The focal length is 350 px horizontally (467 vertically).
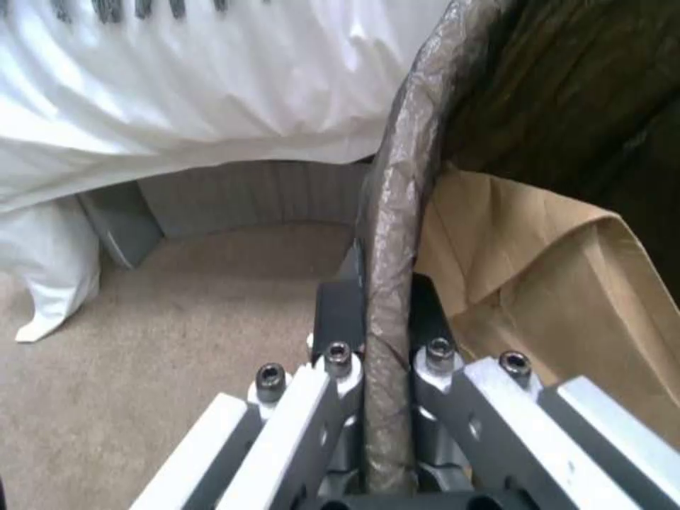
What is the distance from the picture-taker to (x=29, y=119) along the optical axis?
46.4 cm

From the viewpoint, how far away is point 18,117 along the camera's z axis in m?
0.461

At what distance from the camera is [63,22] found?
40.7 cm
